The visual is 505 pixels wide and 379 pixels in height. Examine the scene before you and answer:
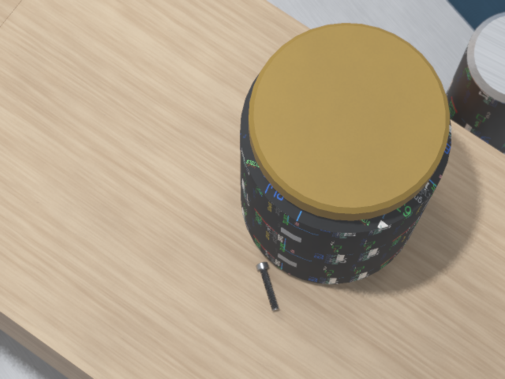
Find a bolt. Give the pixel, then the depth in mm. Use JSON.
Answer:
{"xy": [267, 284], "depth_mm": 626}

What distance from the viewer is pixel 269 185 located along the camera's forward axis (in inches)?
20.66

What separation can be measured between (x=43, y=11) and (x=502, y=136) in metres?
0.371

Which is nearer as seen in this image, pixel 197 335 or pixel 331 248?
pixel 331 248

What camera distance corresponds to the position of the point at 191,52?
66.4cm

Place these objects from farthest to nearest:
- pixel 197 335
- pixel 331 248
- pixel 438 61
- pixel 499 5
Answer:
pixel 499 5, pixel 438 61, pixel 197 335, pixel 331 248

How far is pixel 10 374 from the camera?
2.963 ft

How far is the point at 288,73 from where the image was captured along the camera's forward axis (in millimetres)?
520

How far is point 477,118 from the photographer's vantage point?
0.879 m

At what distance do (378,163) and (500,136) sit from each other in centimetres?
40.8

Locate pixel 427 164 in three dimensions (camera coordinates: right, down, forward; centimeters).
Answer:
(7.0, -1.0, 51.0)

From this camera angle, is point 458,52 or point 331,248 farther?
point 458,52

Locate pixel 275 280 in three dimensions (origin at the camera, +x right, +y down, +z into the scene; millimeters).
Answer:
(12, 45, 631)

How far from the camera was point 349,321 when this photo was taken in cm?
62.6

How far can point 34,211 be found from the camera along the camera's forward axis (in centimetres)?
64.0

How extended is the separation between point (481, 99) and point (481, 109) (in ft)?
0.049

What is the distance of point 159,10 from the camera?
67.0 centimetres

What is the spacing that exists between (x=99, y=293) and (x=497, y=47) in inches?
13.73
